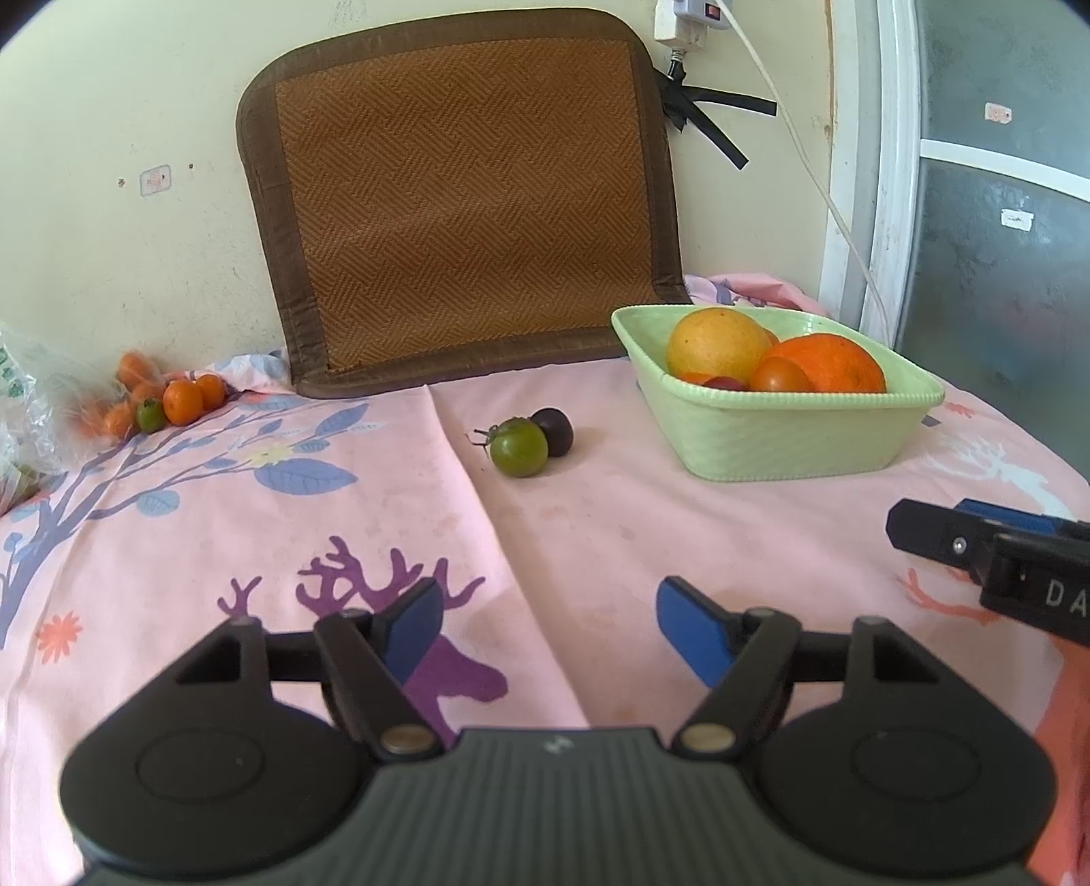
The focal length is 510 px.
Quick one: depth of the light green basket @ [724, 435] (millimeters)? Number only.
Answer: 220
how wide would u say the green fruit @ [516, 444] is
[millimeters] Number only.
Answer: 28
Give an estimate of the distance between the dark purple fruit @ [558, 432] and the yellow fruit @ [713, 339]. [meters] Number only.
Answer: 0.102
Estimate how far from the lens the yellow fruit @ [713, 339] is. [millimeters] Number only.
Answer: 268
